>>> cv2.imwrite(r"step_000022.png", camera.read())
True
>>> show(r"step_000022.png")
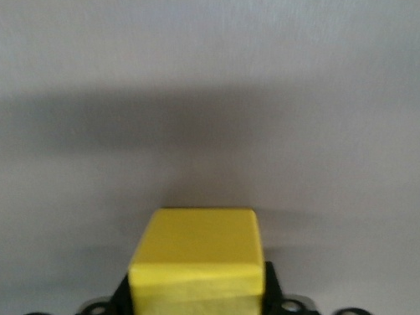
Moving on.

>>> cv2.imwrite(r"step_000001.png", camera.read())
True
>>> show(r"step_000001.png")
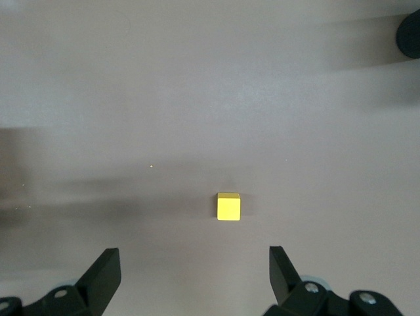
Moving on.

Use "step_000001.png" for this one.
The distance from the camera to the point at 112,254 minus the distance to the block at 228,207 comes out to -416 millimeters.
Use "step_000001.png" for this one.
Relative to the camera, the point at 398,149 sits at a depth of 578 millimeters.
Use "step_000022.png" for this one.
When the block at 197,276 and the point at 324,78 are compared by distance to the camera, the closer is the block at 197,276.
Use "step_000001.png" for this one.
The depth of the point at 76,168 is 601 millimeters.
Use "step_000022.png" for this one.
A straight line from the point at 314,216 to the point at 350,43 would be 85 millimeters long.
